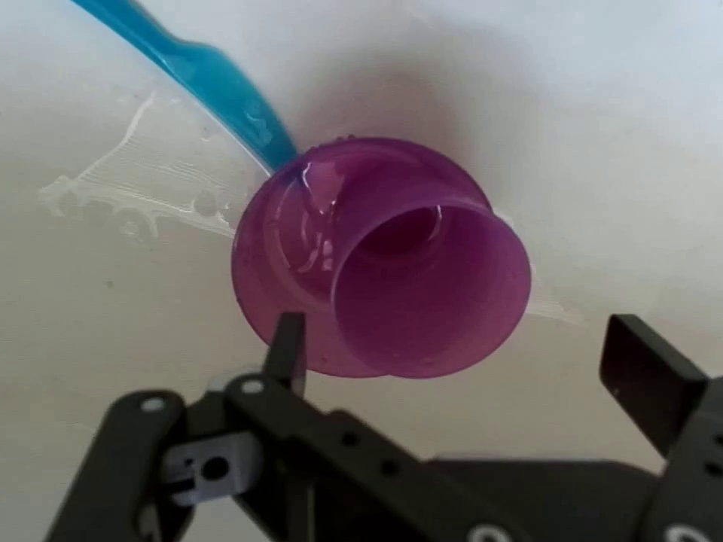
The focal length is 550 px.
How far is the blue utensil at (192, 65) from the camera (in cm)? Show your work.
Physical size ≈ 2.2 cm
Endpoints: (178, 83), (210, 46)
Size in pixels = √((210 - 178)² + (83 - 46)²) = 49 px
Distance = focal length × physical size / size in pixels = 550 × 2.2 / 49 = 24.7 cm
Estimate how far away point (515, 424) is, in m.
0.355
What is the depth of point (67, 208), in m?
0.277
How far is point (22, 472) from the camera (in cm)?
35.9
